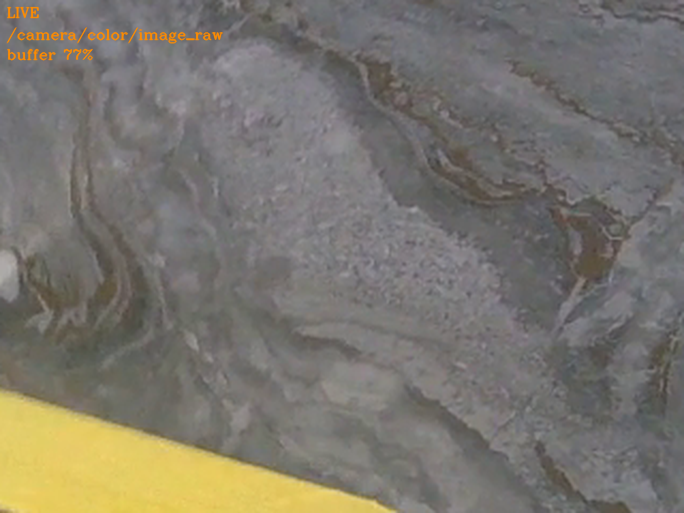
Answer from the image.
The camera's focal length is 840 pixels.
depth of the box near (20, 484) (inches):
3.7
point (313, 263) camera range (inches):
10.8
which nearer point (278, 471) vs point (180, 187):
point (278, 471)
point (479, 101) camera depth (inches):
11.9
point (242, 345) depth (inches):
10.3
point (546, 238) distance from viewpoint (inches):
10.6
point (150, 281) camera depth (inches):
11.0
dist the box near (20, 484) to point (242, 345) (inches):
6.7
